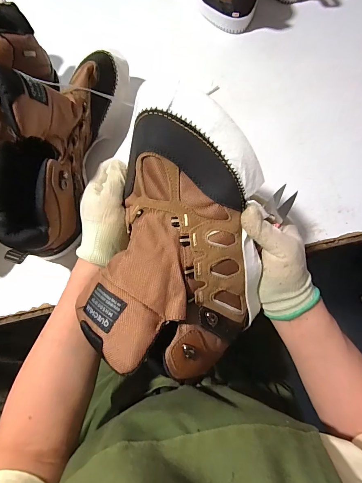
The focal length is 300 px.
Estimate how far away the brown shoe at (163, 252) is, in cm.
26.6
